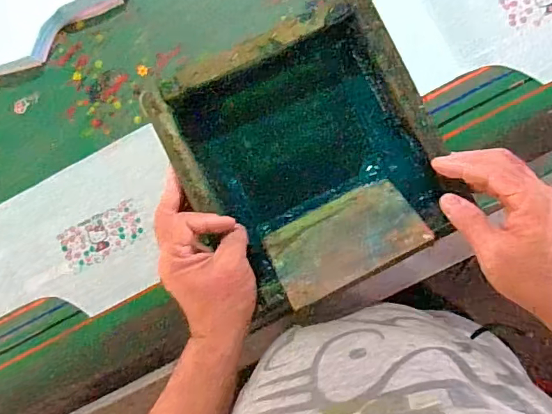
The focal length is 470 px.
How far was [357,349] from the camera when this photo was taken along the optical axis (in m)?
0.387

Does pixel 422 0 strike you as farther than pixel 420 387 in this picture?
Yes

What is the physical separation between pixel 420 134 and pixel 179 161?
9.43 inches

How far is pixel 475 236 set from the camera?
0.387 metres

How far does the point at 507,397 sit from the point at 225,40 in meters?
0.438

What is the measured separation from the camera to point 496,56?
502mm

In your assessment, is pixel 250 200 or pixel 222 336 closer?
pixel 222 336

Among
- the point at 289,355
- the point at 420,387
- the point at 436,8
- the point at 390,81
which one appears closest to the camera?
the point at 420,387

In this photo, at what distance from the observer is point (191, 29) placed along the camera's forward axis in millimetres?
537

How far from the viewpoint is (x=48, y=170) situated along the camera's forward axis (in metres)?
0.553

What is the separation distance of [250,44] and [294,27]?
0.156 feet

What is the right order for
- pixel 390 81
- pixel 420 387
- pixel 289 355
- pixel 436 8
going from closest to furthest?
pixel 420 387, pixel 289 355, pixel 390 81, pixel 436 8

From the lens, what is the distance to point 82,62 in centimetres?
55.2

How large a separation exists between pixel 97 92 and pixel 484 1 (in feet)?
1.465

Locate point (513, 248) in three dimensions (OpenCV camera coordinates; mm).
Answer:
(180, 31, 366)

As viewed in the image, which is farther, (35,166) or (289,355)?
(35,166)

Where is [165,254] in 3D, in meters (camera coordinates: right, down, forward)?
(-0.102, 0.043, 0.434)

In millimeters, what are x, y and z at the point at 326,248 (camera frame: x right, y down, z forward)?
(49, 40, 462)

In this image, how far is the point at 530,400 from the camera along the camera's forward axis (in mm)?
351

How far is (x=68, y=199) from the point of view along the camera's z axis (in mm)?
551

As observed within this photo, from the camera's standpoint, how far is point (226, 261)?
430 mm

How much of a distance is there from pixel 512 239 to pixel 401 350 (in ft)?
0.393
